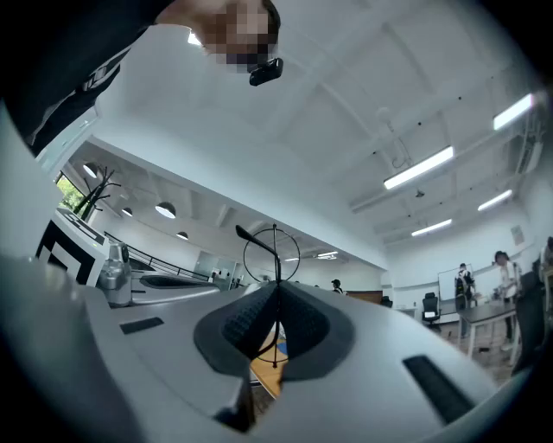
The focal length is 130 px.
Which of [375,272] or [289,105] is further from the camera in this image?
[375,272]

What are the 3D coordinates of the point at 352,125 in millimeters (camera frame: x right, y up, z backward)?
(1271, 1574, -1771)

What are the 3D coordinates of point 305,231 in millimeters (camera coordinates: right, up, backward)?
(450, -198, -2045)

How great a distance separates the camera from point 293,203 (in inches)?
83.25

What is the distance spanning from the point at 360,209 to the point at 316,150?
1.907 meters

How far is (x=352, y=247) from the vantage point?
2.691 metres

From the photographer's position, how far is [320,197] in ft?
8.485

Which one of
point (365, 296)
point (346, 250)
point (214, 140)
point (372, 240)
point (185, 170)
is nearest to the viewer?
point (185, 170)

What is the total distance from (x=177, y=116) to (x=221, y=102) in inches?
31.53

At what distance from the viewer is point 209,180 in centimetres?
149.6

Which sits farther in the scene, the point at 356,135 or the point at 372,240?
the point at 372,240

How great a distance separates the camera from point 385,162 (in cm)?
204.0

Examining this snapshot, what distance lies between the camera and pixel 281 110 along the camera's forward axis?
1854mm

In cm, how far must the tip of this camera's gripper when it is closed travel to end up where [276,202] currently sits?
184.8

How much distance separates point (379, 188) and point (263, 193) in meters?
2.743

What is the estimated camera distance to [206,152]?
1.591 meters

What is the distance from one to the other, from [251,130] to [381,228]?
470.6cm

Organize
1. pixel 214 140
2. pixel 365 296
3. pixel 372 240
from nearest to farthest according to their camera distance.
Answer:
pixel 214 140
pixel 372 240
pixel 365 296

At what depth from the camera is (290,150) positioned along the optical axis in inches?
98.23

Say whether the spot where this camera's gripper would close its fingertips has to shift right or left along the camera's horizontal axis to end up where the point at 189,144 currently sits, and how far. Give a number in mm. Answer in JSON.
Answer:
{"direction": "left", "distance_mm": 1208}

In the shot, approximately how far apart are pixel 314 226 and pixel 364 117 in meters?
2.032

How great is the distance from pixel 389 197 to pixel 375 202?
14.11 inches

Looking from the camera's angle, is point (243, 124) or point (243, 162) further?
point (243, 124)

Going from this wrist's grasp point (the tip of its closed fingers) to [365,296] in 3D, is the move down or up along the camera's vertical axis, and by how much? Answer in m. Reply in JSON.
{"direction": "down", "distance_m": 3.030}

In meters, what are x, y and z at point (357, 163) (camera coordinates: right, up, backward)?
(1.620, 1.109, -2.300)

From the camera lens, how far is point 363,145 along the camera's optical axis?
197.1 cm

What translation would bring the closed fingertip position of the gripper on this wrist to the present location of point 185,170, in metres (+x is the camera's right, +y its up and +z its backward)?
(-1.112, 0.640, -1.258)
